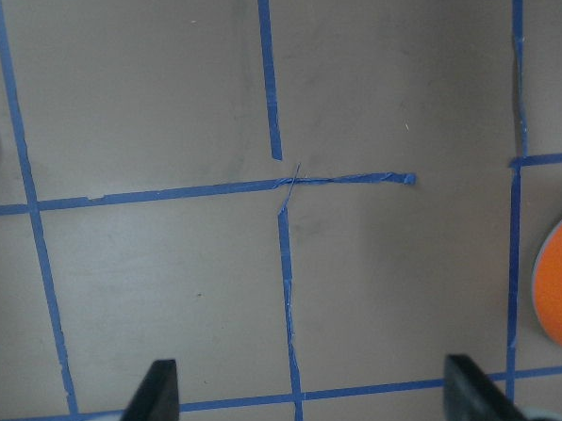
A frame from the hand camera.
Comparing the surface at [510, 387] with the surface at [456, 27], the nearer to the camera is the surface at [456, 27].
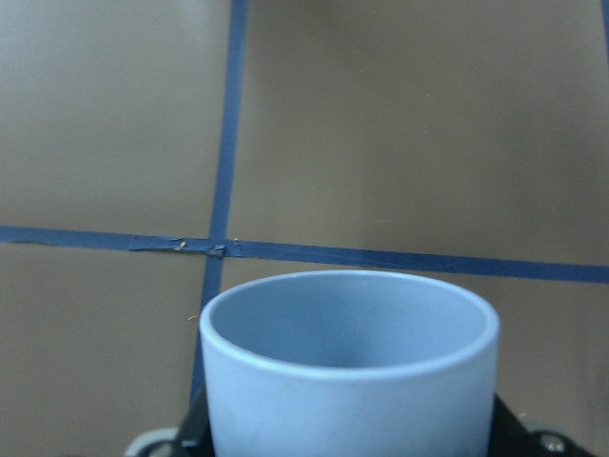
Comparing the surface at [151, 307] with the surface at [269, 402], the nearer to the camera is the surface at [269, 402].
